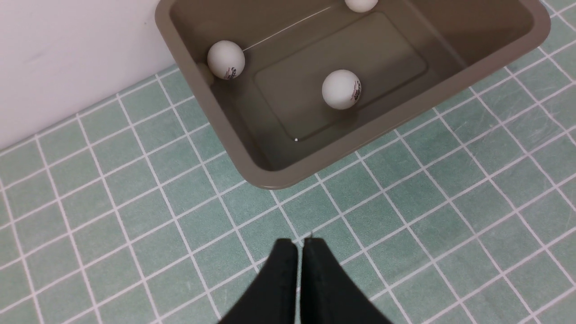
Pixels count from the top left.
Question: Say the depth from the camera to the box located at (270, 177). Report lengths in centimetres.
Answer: ~31.3 centimetres

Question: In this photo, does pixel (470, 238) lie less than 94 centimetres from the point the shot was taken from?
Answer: yes

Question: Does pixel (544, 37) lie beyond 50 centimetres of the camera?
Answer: no

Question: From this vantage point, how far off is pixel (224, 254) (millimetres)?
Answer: ~384 millimetres

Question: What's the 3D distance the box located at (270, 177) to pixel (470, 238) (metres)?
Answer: ~0.203 metres

